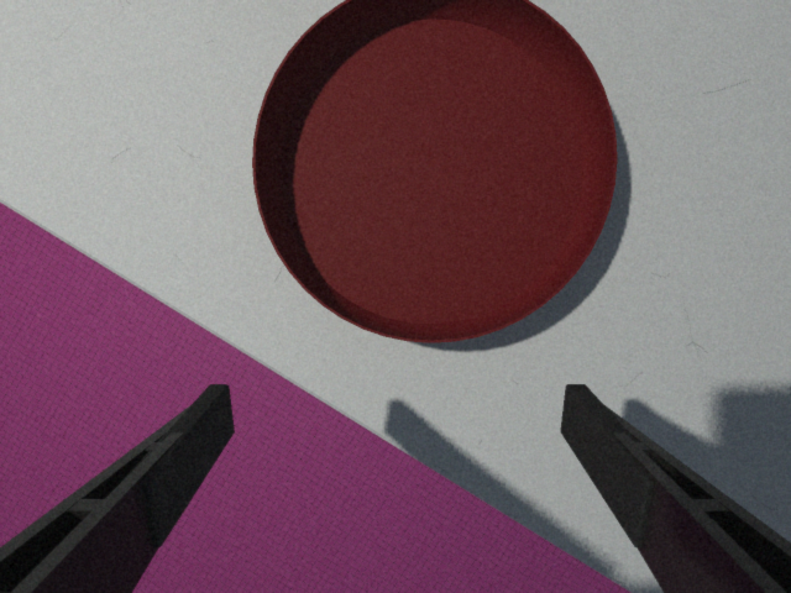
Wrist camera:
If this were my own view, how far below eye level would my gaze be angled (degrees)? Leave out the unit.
87

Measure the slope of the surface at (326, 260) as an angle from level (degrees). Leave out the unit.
0

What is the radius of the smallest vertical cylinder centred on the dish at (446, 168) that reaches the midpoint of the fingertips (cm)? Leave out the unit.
7.9

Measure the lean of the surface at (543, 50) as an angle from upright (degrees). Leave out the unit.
24

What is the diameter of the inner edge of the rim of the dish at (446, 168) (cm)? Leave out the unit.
13.2

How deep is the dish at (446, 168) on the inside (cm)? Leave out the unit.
1.7

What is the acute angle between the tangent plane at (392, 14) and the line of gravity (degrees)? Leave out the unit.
25

